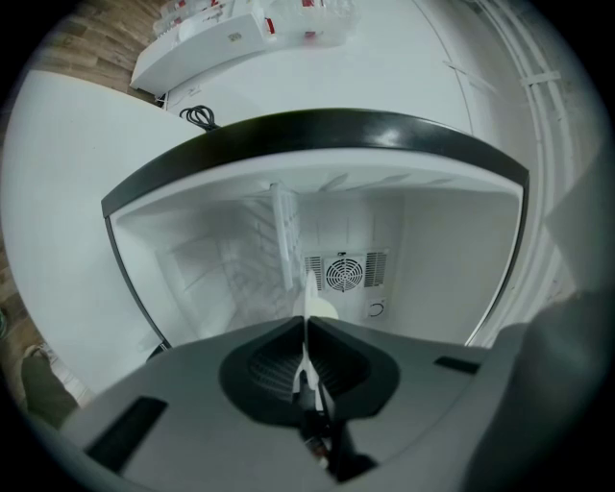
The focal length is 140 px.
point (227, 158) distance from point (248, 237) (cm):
24.4
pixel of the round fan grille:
(344, 273)
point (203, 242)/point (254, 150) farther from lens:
point (203, 242)
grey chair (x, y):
Not visible.
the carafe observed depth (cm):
No carafe visible.
